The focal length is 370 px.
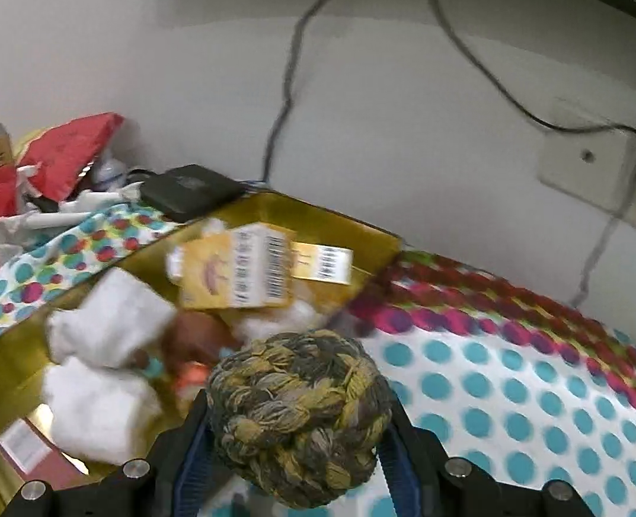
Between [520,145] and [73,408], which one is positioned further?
[520,145]

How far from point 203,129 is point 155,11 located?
212mm

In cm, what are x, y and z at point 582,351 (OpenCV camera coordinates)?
(25.9, 7.9, 27.7)

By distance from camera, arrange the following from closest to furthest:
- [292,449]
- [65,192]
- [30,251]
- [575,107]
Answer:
[292,449] → [575,107] → [30,251] → [65,192]

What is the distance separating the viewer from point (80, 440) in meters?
0.138

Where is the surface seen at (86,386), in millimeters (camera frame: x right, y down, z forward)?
(-121, 64, 154)

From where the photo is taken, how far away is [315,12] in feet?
1.078

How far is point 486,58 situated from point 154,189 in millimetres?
407

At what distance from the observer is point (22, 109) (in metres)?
0.699

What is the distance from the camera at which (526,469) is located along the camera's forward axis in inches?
7.10

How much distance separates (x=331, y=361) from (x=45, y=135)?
0.706 meters

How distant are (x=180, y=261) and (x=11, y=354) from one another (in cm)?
14.5

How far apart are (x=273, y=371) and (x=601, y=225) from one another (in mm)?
369

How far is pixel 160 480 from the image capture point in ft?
0.207

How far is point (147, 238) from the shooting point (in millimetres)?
368

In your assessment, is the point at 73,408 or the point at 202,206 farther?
the point at 202,206

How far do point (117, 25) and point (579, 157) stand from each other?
2.180 feet

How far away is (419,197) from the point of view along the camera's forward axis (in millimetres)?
383

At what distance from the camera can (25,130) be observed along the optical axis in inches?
28.81

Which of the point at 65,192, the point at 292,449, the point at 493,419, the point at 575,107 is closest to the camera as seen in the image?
the point at 292,449

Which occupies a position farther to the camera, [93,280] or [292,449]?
[93,280]

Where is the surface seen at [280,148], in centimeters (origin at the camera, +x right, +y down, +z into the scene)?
(-4.5, -13.7, 43.7)

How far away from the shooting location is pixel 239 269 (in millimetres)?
221
